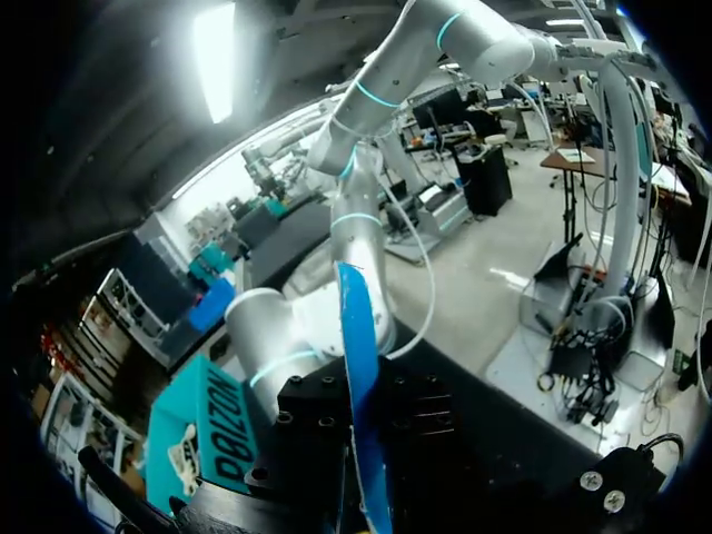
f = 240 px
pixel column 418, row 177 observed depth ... 192 centimetres
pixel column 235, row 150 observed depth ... 371 centimetres
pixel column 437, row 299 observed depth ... 147 centimetres
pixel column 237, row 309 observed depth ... 28 centimetres
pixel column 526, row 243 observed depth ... 142 centimetres
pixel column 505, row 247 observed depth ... 150 centimetres
